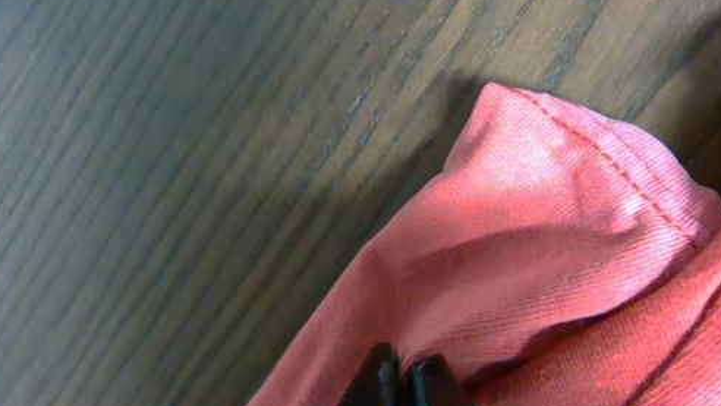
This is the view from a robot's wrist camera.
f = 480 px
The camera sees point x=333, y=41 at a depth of 126 millimetres.
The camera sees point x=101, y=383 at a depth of 140 millimetres.
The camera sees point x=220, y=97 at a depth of 135 millimetres.
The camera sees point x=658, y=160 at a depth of 93 millimetres.
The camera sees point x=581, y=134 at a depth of 96 millimetres.
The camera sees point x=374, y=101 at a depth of 122 millimetres.
